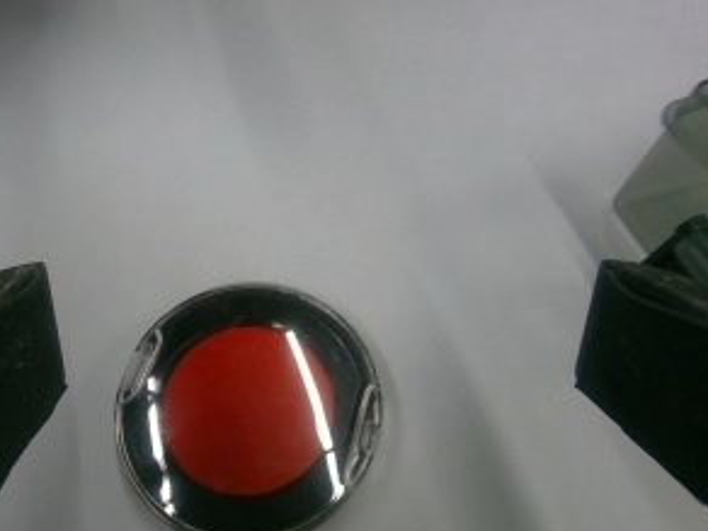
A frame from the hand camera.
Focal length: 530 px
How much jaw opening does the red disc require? 3.8 cm
